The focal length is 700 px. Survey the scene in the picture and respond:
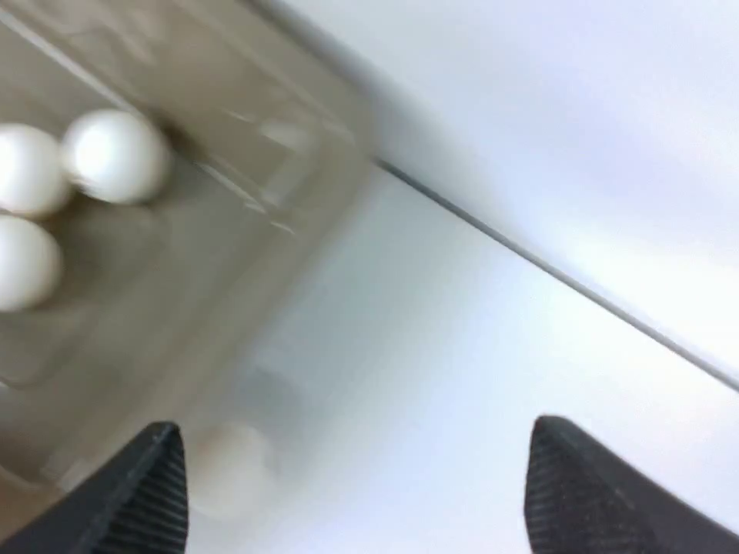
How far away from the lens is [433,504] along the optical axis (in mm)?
329

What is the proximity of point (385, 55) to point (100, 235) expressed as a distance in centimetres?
15.3

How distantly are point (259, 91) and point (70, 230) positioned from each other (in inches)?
4.66

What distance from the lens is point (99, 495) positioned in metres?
0.088

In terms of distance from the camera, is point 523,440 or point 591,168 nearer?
point 591,168

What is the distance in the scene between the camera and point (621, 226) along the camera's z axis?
0.293 metres

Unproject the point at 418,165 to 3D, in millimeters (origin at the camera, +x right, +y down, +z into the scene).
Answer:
(24, -54, 341)

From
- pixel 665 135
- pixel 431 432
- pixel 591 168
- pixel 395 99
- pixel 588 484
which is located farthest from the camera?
pixel 431 432

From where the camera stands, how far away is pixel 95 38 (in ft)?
1.024

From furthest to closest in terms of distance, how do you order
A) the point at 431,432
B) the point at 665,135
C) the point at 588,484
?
the point at 431,432, the point at 665,135, the point at 588,484

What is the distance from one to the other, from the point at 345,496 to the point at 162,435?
23.1 cm

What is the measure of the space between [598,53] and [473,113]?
72 mm

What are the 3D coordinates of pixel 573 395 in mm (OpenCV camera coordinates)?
(100, 58, 350)

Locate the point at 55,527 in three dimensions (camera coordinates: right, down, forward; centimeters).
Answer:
(-3.7, 3.0, 8.0)

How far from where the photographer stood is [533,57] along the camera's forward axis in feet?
0.739

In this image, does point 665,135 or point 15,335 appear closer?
point 665,135

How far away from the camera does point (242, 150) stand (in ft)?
1.070

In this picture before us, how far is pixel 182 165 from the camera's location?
1.080ft

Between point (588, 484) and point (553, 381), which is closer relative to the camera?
point (588, 484)

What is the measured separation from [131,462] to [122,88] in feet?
0.888

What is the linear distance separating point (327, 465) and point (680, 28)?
22.7 cm

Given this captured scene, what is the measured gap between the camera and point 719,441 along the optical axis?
36.1 cm

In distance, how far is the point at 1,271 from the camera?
0.894ft
